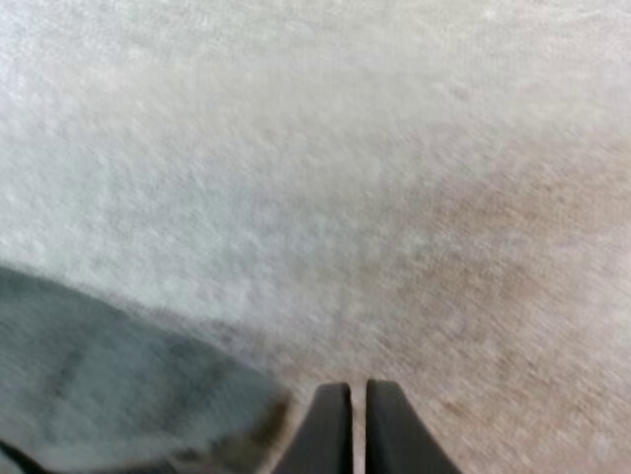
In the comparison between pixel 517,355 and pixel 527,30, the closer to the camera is pixel 517,355.
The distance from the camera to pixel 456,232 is twenty-four centimetres.
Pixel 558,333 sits twenty-three centimetres from the camera.
